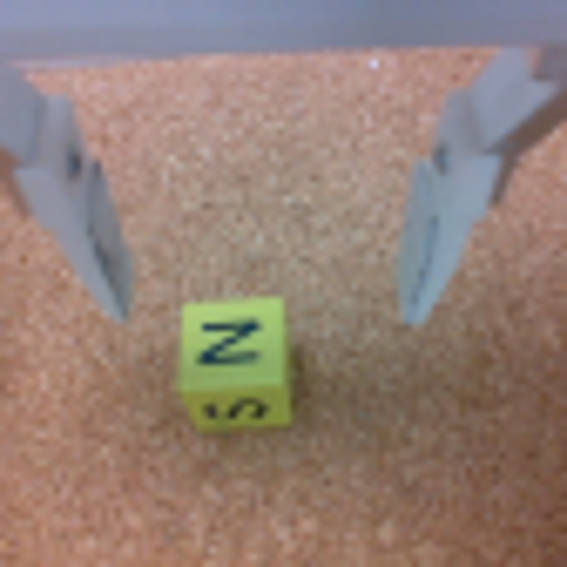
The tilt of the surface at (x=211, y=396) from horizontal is 86 deg.
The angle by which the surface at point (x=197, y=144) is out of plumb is 90 deg.
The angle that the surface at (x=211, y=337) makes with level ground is 5 deg.
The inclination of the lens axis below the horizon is 56 deg.
